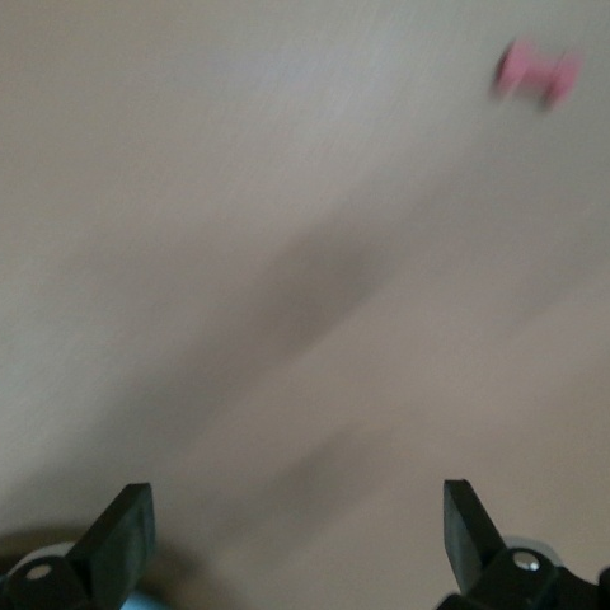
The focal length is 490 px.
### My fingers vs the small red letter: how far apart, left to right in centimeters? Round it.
10 cm right

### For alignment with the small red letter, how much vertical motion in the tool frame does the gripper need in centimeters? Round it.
15 cm up

